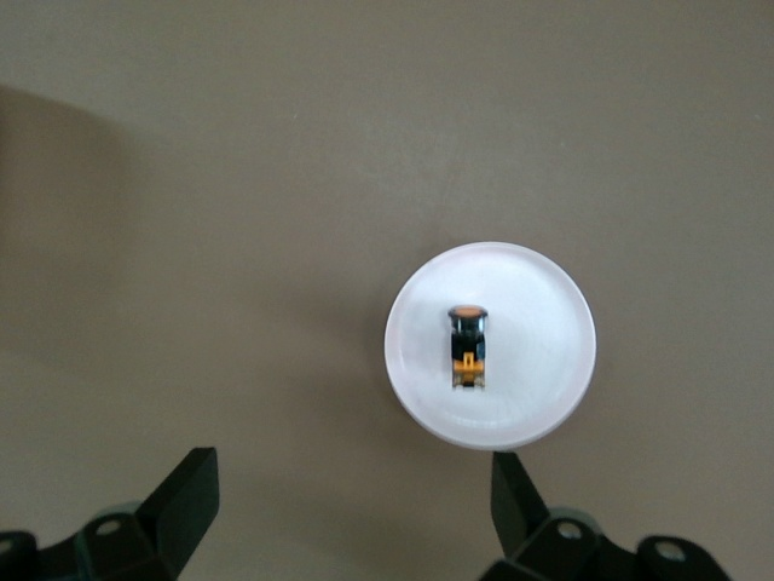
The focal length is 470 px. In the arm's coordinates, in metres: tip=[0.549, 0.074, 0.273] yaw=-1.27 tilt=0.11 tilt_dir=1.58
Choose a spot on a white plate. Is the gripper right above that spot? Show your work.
White plate: at (541, 339)
Where the gripper would land: (405, 332)
Gap right in the image ≈ 0.122 m
Gap up in the image ≈ -0.006 m
Image right, in the arm's axes = (cos(yaw), sin(yaw)) = (cos(-1.27), sin(-1.27)) = (0.296, -0.955)
Image up, in the arm's axes = (-sin(yaw), cos(yaw)) = (0.955, 0.296)
Move = gap right * image right + gap up * image up = 0.122 * (0.296, -0.955) + (-0.006) * (0.955, 0.296) = (0.030, -0.118) m
Goal = tip + move = (0.549, 0.074) + (0.030, -0.118) = (0.579, -0.044) m
Length of the move = sqrt(0.030^2 + (-0.118)^2) = 0.122 m
Lined up (within 0.02 m)? 0.122 >= 0.02, so no
